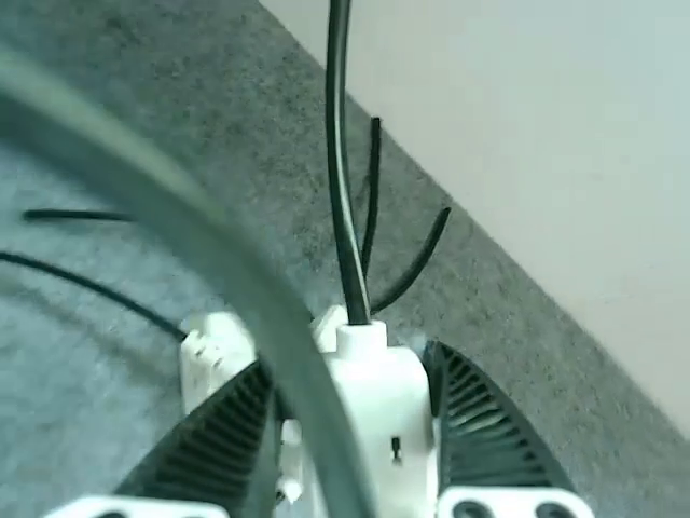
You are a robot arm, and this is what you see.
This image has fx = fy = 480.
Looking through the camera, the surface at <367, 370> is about 10.7 cm away.
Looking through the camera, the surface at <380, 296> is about 27.8 cm away.
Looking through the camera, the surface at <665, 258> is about 28.3 cm away.
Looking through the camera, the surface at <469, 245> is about 32.4 cm away.
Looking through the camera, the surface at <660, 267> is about 29.0 cm away.
